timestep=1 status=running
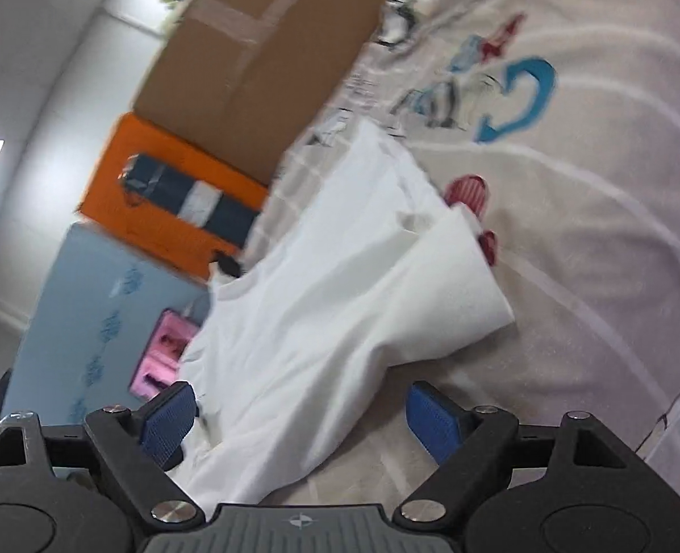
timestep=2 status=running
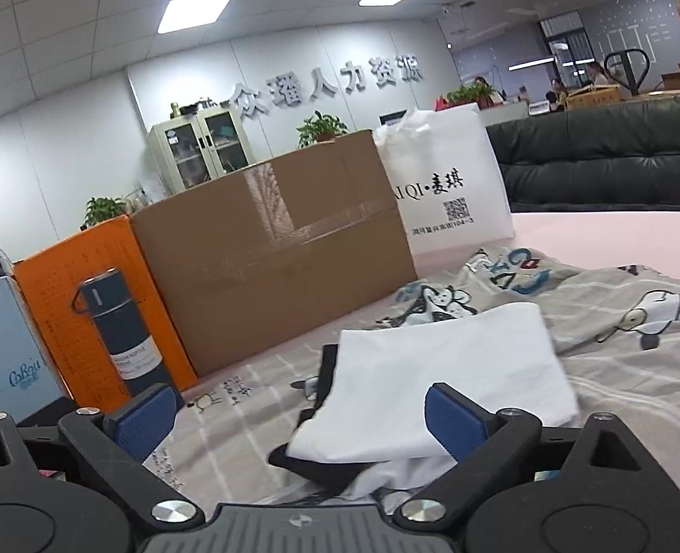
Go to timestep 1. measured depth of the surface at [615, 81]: 0.14 m
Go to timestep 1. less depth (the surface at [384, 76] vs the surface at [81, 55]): the surface at [384, 76]
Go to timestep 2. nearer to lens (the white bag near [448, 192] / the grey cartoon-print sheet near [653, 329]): the grey cartoon-print sheet
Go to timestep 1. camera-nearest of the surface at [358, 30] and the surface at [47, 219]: the surface at [358, 30]
